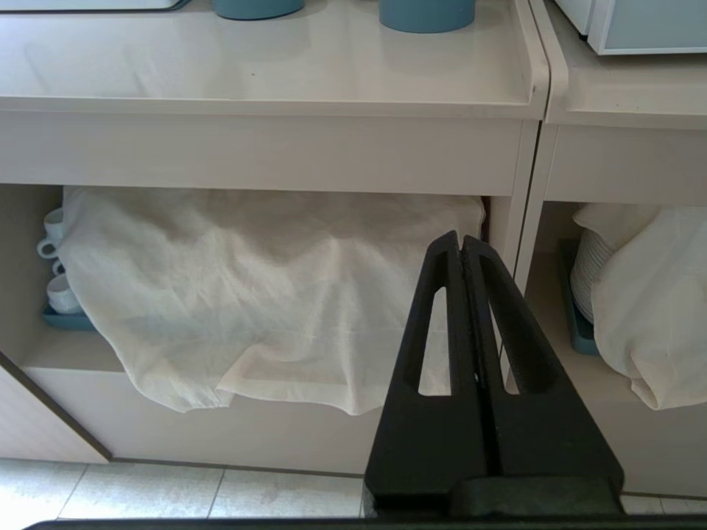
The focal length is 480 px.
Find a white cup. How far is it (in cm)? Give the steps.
Location: (62, 300)
Edges: (53, 279), (69, 314)
Size in the image = √((69 - 53)² + (314 - 279)²) = 38 px
Actual size ≈ 6.7 cm
Depth = focal length × actual size / size in the image = 480 × 6.7 / 38 = 84.6 cm
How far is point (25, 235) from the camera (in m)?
0.828
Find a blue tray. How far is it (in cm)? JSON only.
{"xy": [580, 326], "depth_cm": 82.5}
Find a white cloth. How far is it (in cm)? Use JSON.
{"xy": [243, 288], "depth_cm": 76.2}
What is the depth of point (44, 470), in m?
1.086
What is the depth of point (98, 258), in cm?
78.7
